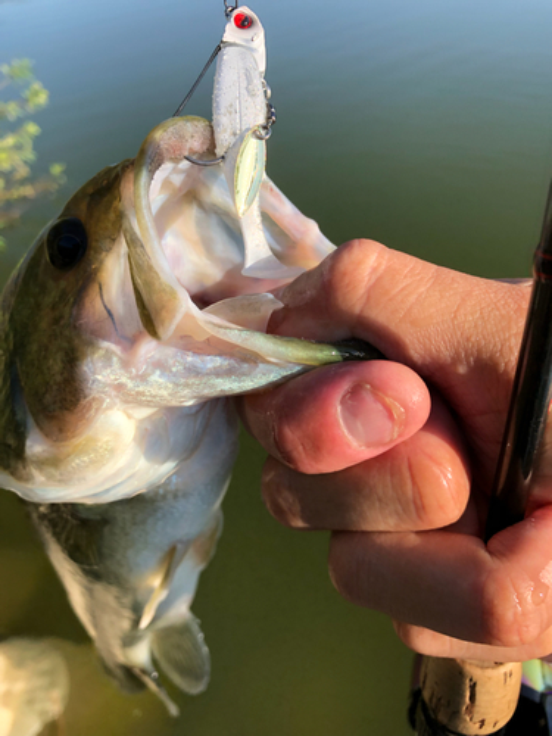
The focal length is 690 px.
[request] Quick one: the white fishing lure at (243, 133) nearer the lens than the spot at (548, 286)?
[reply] No.
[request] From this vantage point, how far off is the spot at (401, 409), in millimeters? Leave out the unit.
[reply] 214
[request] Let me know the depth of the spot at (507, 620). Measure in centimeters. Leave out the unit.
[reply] 20.9
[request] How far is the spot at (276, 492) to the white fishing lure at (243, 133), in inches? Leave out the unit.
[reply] 5.2
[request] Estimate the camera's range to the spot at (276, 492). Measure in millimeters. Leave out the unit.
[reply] 264
